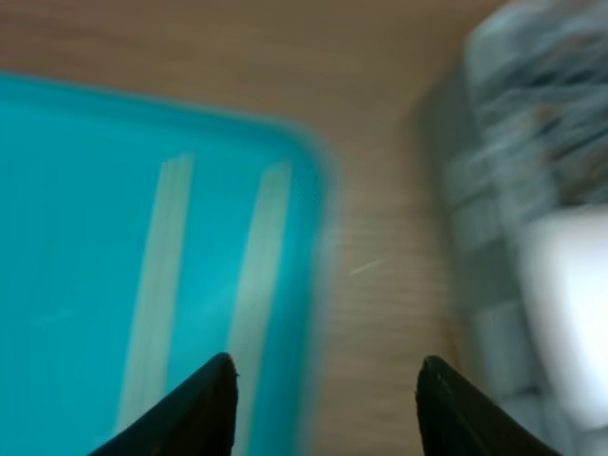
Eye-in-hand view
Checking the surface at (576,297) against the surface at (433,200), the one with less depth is the surface at (576,297).
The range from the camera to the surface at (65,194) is 11 in.
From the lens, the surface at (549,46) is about 11 in away.
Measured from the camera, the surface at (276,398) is 11 in away.
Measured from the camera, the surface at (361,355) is 11 in away.
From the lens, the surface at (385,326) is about 11 in away.
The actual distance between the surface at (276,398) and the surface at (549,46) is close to 12 in.
